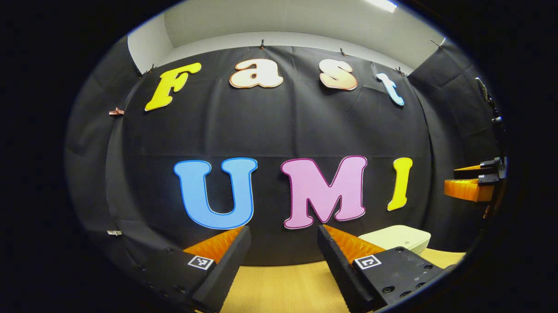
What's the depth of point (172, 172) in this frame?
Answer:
About 48 cm
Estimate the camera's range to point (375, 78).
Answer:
About 57 cm
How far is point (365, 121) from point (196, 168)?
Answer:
About 70 cm
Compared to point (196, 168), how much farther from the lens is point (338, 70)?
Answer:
About 9 cm
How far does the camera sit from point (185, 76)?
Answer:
About 53 cm
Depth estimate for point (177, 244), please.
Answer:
About 46 cm
